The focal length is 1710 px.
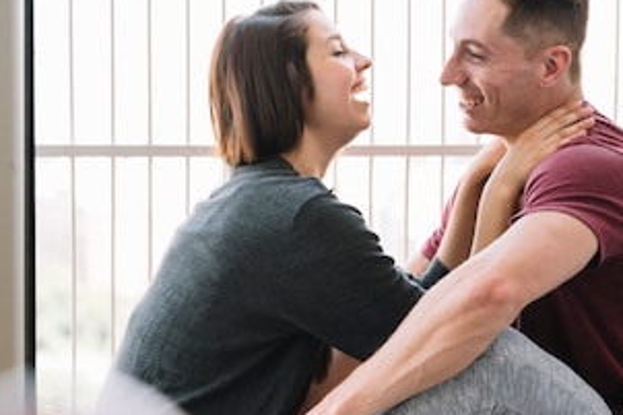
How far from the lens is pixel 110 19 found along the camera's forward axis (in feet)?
12.6

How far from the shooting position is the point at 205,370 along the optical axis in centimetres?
232

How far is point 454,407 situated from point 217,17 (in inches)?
74.7

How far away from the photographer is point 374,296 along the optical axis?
2.25 m

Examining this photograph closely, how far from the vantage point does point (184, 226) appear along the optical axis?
7.72 feet

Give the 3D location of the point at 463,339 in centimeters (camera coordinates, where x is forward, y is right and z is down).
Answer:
(213, 19, 16)

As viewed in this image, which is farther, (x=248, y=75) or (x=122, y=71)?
(x=122, y=71)

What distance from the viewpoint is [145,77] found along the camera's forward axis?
12.7 ft

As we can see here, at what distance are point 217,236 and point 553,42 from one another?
59cm

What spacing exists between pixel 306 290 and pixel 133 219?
1.67 metres

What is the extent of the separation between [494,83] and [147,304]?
0.59m

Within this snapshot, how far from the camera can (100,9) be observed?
151 inches

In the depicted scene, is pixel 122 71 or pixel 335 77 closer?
pixel 335 77

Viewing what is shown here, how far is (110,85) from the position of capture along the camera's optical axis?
151 inches

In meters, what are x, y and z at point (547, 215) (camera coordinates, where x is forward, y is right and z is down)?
(2.20, 0.30, 0.01)

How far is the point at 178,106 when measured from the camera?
393cm

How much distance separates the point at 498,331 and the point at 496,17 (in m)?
0.56

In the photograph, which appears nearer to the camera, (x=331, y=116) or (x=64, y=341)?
(x=331, y=116)

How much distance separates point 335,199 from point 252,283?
158 millimetres

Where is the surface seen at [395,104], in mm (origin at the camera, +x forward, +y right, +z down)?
(4053, 196, -242)

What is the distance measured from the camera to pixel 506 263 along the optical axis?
7.05ft
